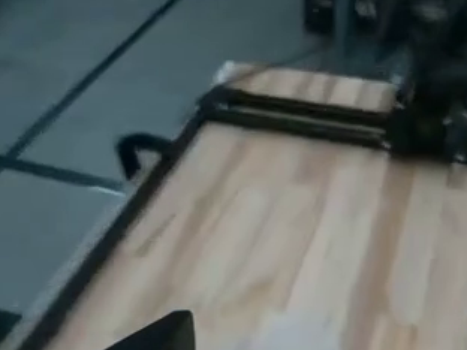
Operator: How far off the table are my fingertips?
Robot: I'd estimate 395 millimetres.
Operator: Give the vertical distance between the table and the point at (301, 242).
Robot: It's 0 millimetres up.
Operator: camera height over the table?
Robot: It's 492 millimetres up.
